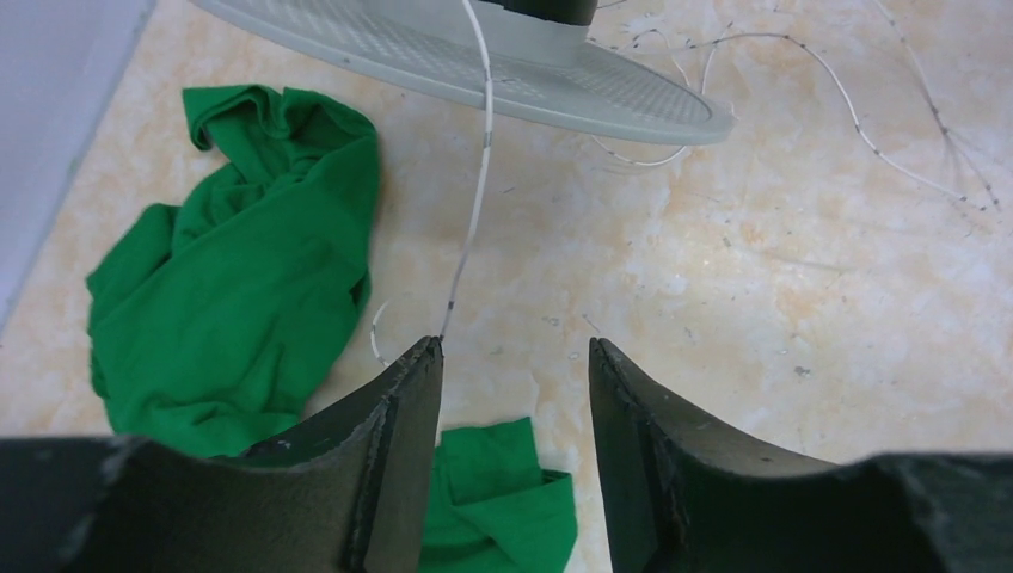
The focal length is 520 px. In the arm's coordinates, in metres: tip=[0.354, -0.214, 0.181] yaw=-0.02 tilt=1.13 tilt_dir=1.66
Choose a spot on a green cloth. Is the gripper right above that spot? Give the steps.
Green cloth: at (229, 283)
Going straight down, the gripper lands at: (576, 386)
Error right in the image ≈ -0.192 m
Error up in the image ≈ 0.056 m
Image right, in the arm's axes = (cos(yaw), sin(yaw)) = (cos(-0.02), sin(-0.02)) = (1.000, -0.020)
Image up, in the arm's axes = (-sin(yaw), cos(yaw)) = (0.020, 1.000)
Move = error right * image right + error up * image up = -0.192 * (1.000, -0.020) + 0.056 * (0.020, 1.000) = (-0.191, 0.060) m
Target = tip + move = (0.354, -0.214) + (-0.191, 0.060) = (0.163, -0.154) m
Distance to move = sqrt((-0.191)^2 + 0.060^2) = 0.200 m
Lined up (within 0.02 m)? 0.200 >= 0.02, so no
